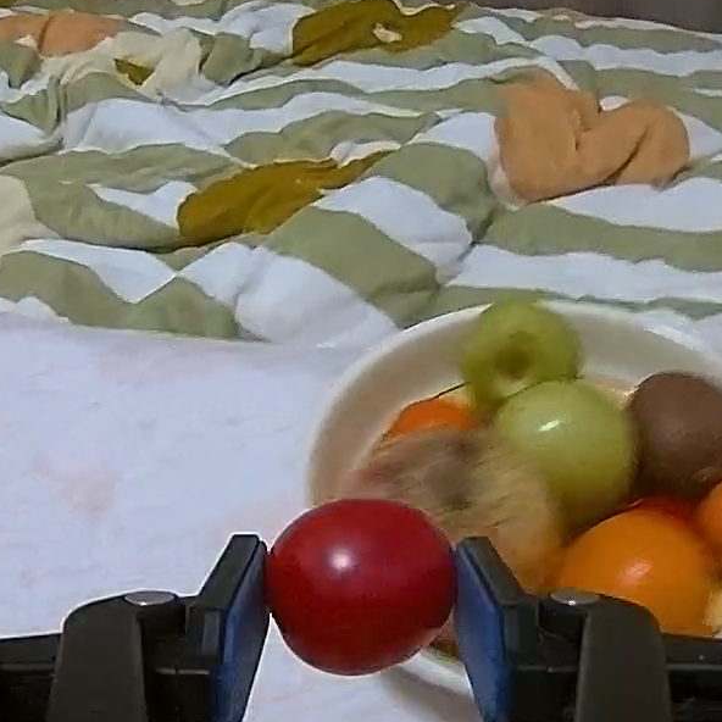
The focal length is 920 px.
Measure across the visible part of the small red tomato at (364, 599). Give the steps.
Real size ≈ 2.7 cm
Edge pixels: (347, 498), (376, 670)
Size in pixels = √((376 − 347)² + (670 − 498)²) = 174 px
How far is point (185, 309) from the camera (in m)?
0.704
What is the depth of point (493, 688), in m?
0.100
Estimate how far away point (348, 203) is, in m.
0.799
